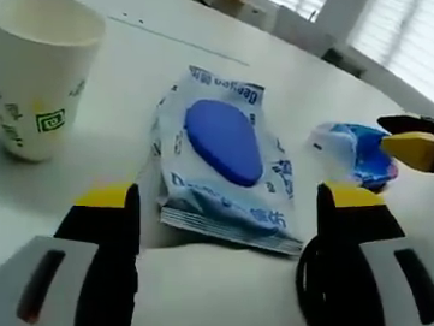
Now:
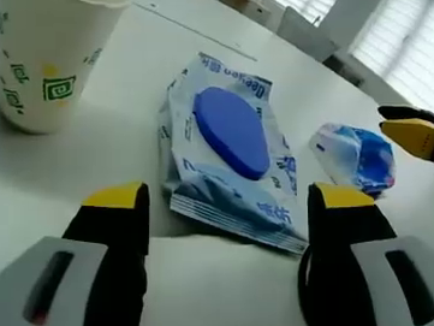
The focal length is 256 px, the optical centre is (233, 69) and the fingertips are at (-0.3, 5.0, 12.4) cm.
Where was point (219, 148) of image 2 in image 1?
[210, 159]
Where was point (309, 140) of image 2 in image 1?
[306, 140]
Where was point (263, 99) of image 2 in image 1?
[257, 105]
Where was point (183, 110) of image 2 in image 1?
[173, 125]
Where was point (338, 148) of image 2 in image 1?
[335, 146]
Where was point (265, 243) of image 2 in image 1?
[258, 247]
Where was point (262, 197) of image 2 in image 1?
[255, 204]
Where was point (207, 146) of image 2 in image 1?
[198, 158]
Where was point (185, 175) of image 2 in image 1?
[174, 190]
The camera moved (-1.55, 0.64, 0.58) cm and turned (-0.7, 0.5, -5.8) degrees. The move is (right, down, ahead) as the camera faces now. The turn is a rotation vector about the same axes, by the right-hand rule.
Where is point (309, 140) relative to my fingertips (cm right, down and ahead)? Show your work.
Match in image 1: (306, 140)
Lens distortion: too large to triangulate
Depth by eye ≈ 30.4 cm
Right of the camera ≈ 9.6 cm
Down from the camera ≈ 8.9 cm
From the fingertips = (right, down, depth) - fingertips = (9.6, 8.9, 30.4) - (-0.3, 5.0, 12.4) = (9.9, 3.9, 18.0) cm
Would closing now pinch that exact spot? no
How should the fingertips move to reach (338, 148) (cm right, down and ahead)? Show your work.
Match in image 1: (335, 146)
Lens distortion: too large to triangulate
Depth by eye ≈ 27.1 cm
Right of the camera ≈ 12.3 cm
Down from the camera ≈ 9.2 cm
From the fingertips = (right, down, depth) - fingertips = (12.3, 9.2, 27.1) - (-0.3, 5.0, 12.4) = (12.6, 4.2, 14.7) cm
Would closing now pinch that exact spot? no
